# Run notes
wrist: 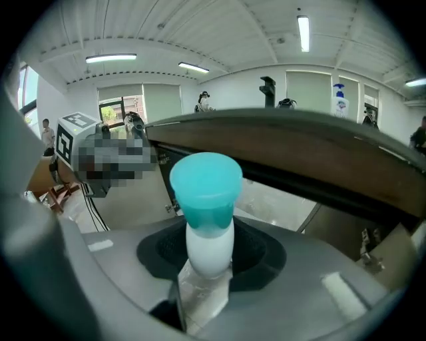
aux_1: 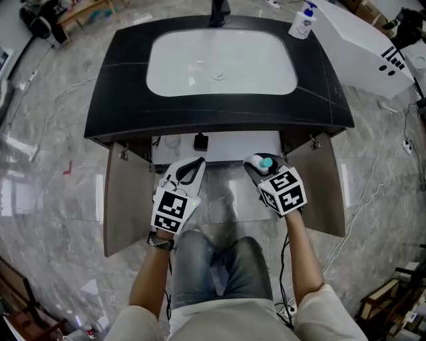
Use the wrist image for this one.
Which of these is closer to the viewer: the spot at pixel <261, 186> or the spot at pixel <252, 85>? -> The spot at pixel <261, 186>, it seems.
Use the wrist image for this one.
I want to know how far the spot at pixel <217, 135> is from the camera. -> The depth is 0.16 metres.
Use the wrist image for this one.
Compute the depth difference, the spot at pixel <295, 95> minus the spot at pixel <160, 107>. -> Roughly -1.44 metres.
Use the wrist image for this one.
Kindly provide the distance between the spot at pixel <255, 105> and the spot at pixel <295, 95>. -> Looks like 1.48 metres.
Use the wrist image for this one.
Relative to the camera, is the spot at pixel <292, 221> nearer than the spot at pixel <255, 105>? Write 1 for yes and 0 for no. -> 1
